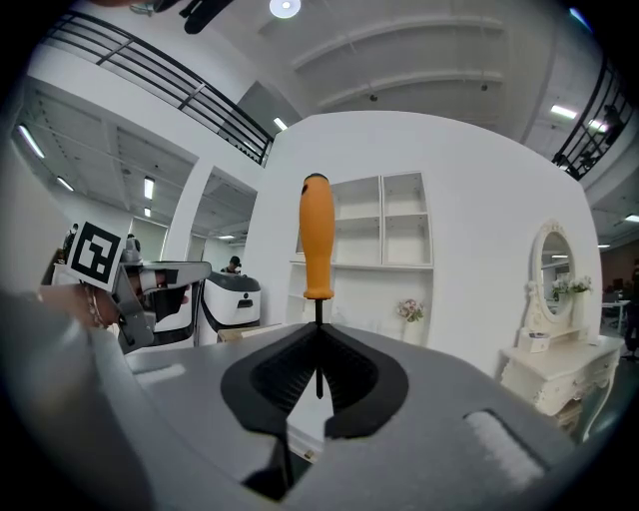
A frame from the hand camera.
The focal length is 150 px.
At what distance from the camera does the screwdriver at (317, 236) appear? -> 0.4 ft.
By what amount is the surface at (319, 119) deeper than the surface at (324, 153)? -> 0.8 ft.
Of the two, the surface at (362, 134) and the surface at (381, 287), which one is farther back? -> The surface at (362, 134).
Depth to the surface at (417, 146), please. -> 3.3 ft.
